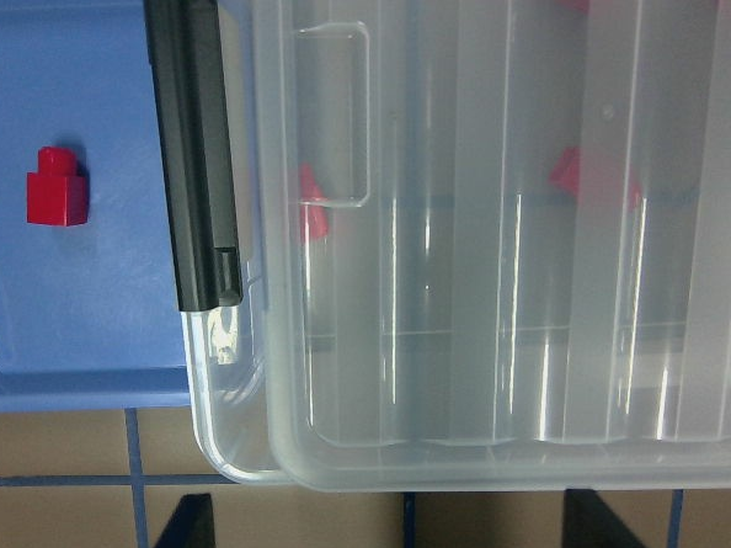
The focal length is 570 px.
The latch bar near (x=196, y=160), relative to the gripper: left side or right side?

Left.

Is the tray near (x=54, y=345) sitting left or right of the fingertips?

Left.

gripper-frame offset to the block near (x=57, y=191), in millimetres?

Left: 222 millimetres, then up: 106 millimetres, then forward: 270 millimetres.

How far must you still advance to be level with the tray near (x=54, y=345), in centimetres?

~30.9 centimetres.

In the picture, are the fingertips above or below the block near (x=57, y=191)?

Below.

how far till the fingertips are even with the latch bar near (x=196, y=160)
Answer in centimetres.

~12.7 centimetres.

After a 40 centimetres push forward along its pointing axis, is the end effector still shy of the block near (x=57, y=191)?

No.

